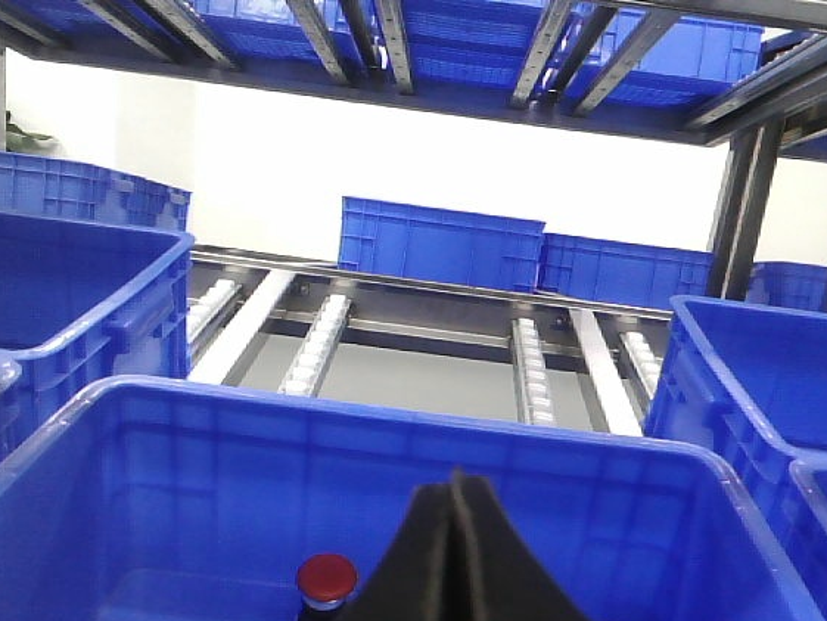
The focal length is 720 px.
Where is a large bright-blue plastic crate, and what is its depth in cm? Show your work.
Position in the image: (391, 239)
Endpoints: (342, 232), (538, 258)
Size in pixels = sqrt((538 - 342)^2 + (258 - 232)^2) = 198 px
True size ≈ 41.7 cm
Depth = focal length * true size / size in pixels = 720 * 41.7 / 198 = 151.6 cm
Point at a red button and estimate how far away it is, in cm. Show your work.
Position in the image: (326, 576)
Endpoints: (297, 577), (357, 577)
Size in pixels = 357 - 297 = 60 px
True size ≈ 3.8 cm
Depth = focal length * true size / size in pixels = 720 * 3.8 / 60 = 45.6 cm
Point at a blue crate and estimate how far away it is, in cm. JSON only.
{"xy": [591, 269], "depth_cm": 188.1}
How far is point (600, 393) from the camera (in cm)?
89.5
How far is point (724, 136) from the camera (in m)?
1.918
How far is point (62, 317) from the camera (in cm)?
82.4
